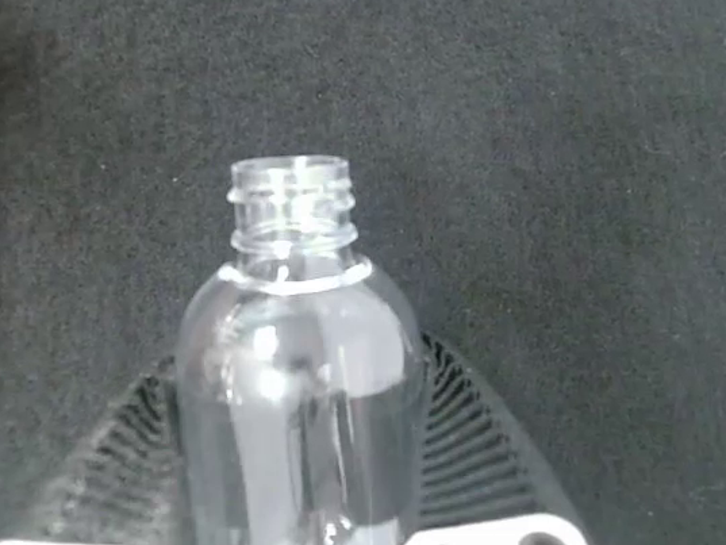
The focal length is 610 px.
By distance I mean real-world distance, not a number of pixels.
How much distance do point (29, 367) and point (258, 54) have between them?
106 mm

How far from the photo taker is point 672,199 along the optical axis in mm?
186

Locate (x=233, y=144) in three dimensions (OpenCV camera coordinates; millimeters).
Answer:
(-37, -36, 172)

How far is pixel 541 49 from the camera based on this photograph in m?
0.190

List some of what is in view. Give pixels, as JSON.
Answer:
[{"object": "clear bottle", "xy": [298, 363]}]

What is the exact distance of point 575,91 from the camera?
0.619ft

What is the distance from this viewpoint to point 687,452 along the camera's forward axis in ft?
0.571

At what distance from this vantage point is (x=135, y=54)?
0.173 m

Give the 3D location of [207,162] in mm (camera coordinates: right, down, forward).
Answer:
(-43, -31, 170)

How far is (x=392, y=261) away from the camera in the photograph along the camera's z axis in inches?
6.66

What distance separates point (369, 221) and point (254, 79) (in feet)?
0.175

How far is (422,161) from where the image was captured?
176mm

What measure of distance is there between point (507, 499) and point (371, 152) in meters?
0.110

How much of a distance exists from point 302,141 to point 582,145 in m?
0.083

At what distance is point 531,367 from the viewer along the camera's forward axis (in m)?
0.173
